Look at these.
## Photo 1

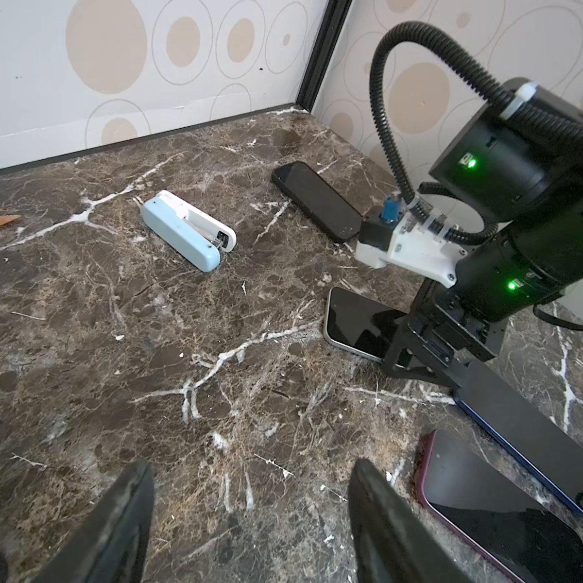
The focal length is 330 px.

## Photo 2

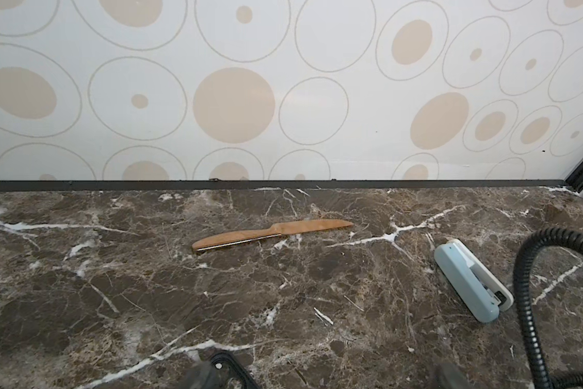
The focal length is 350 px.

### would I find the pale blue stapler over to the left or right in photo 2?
right

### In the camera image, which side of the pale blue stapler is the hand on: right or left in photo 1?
right

